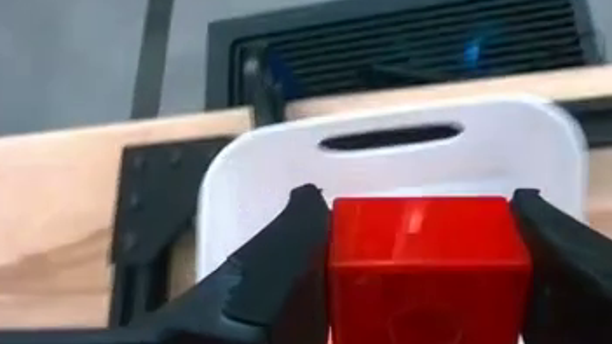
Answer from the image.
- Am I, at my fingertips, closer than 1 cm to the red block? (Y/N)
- N
